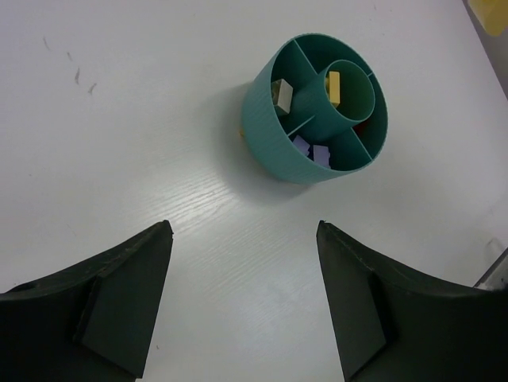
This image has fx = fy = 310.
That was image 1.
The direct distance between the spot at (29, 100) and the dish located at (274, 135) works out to 9.0 inches.
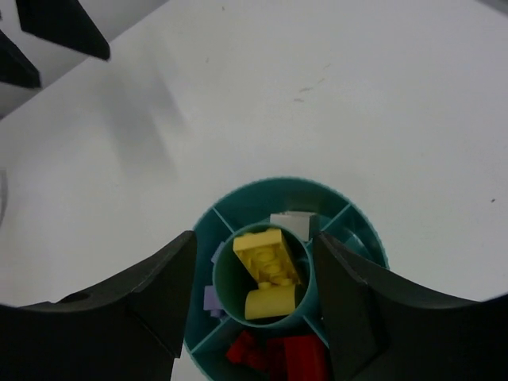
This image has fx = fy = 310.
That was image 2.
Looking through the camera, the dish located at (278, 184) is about 9.5 inches away.
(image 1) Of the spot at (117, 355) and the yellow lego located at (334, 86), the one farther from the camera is the yellow lego located at (334, 86).
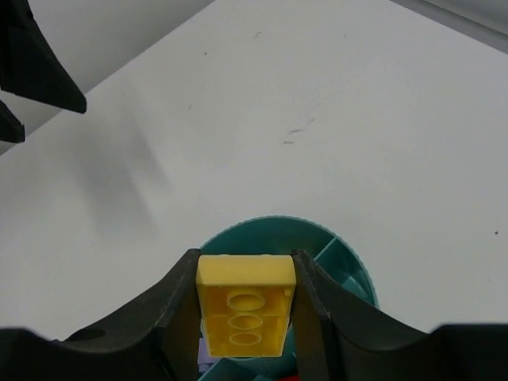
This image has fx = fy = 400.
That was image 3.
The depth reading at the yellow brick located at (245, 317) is 5.3 inches.
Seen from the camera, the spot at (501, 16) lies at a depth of 17.4 inches.
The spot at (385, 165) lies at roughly 15.3 inches from the camera.
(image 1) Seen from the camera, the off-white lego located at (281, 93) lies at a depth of 12.5 inches.
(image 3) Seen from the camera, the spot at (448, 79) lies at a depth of 16.4 inches.
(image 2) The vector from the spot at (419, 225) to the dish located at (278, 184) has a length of 5.5 inches.
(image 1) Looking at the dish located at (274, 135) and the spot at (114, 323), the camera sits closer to the spot at (114, 323).
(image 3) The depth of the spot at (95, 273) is 17.4 inches.
